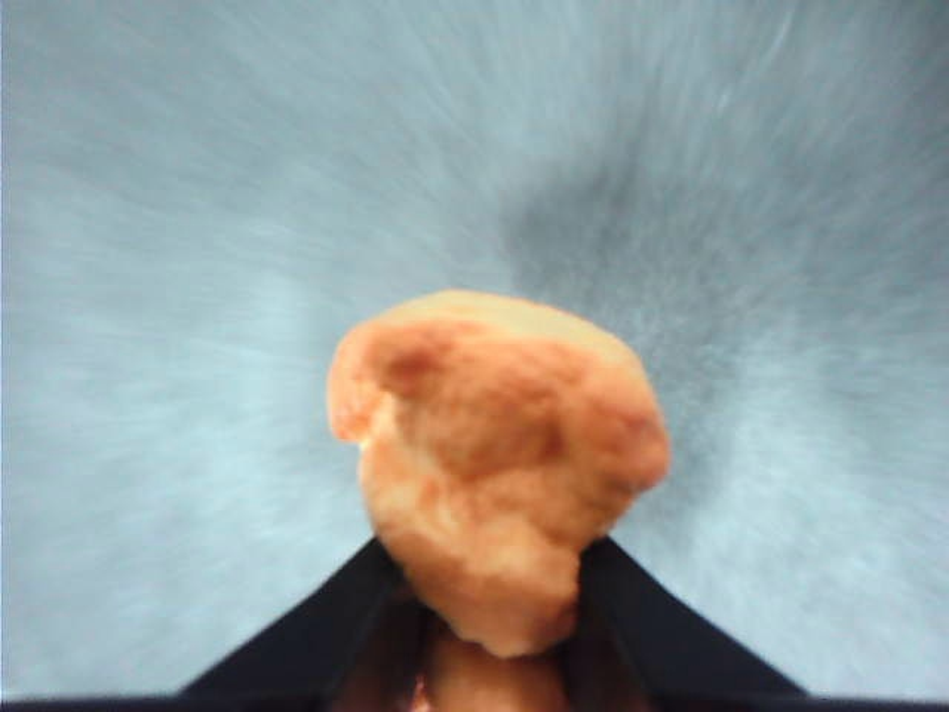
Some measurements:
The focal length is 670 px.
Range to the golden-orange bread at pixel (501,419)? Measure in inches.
3.3
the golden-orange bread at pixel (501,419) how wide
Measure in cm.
4.0
